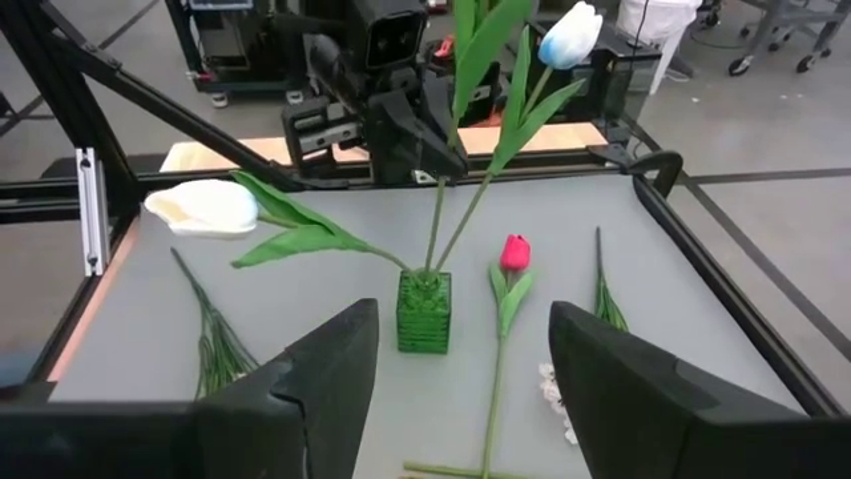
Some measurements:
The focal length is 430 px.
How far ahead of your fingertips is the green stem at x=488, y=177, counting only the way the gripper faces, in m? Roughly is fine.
0.24 m.
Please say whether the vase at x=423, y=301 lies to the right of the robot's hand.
No.
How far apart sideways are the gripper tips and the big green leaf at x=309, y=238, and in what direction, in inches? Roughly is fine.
Left by 3 in.
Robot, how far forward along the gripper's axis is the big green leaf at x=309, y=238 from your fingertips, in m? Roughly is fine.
0.15 m.
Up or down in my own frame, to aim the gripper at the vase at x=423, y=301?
Down.
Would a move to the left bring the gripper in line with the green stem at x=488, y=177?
No.
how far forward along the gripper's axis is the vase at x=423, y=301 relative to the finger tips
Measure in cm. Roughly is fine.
26 cm.
